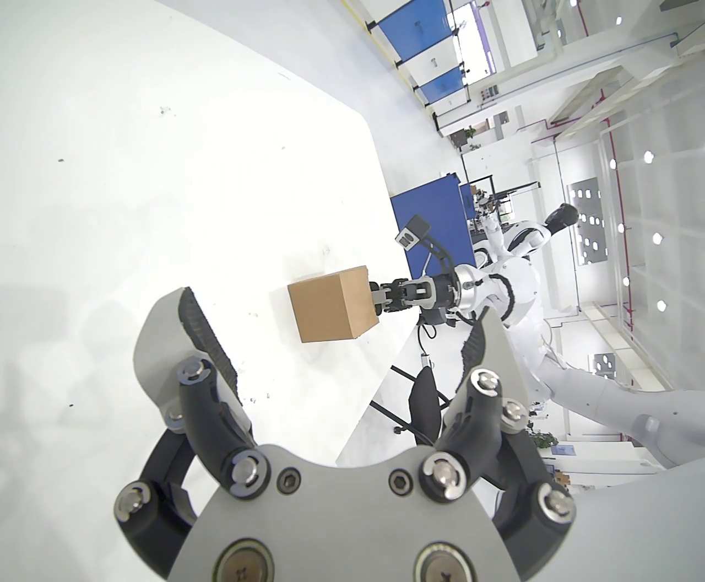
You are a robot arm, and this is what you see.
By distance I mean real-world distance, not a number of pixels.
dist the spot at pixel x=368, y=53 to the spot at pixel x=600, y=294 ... 630 centimetres.
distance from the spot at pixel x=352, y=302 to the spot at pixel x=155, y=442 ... 24 centimetres.
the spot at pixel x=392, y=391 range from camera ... 216 centimetres.
